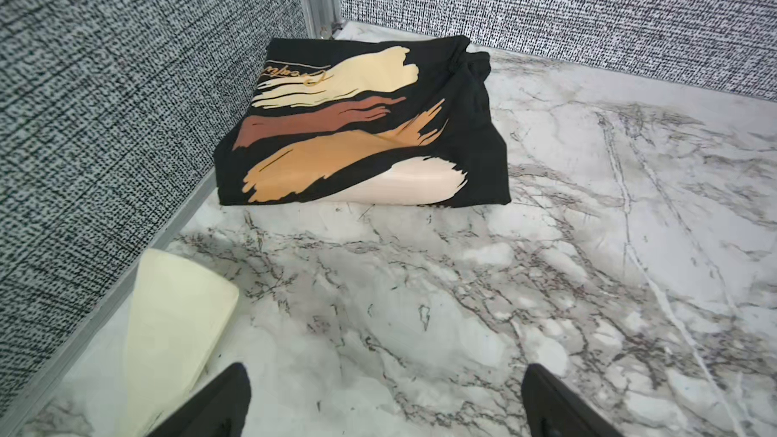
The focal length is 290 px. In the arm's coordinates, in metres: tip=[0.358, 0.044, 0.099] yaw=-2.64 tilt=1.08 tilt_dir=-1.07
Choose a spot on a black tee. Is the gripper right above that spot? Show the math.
Black tee: at (363, 126)
Spot straight below the gripper: (382, 400)
Error right in the picture: about -0.019 m
Error up in the picture: about 0.218 m
Picture right, in the arm's axes = (cos(yaw), sin(yaw)) = (cos(-2.64), sin(-2.64)) = (-0.877, -0.481)
Picture up, in the arm's axes = (-sin(yaw), cos(yaw)) = (0.481, -0.877)
Move = error right * picture right + error up * picture up = -0.019 * (-0.877, -0.481) + 0.218 * (0.481, -0.877) = (0.122, -0.182) m
New position = tip + move = (0.358, 0.044) + (0.122, -0.182) = (0.480, -0.138) m
Length of the move = sqrt(0.122^2 + (-0.182)^2) = 0.219 m
Lined up (within 0.02 m)? 0.219 >= 0.02, so no
